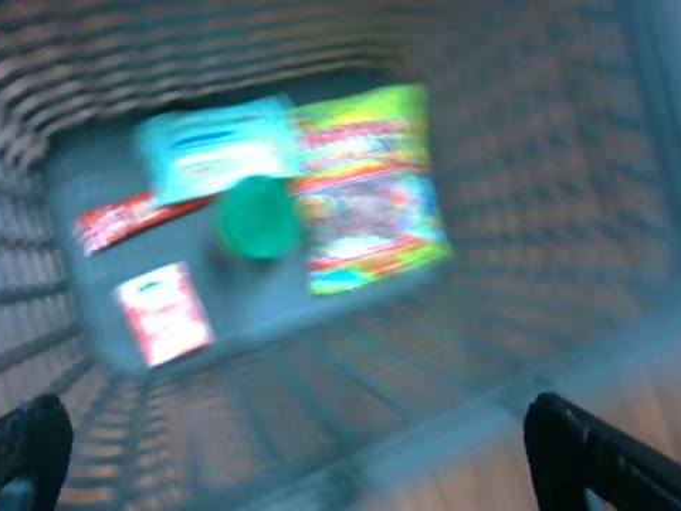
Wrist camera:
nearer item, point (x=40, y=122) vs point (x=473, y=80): point (x=40, y=122)
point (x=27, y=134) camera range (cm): 33.7
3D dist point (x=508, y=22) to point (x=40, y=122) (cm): 37.2
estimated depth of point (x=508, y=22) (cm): 36.2
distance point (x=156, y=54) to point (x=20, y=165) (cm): 13.4
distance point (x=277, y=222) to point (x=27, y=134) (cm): 20.8
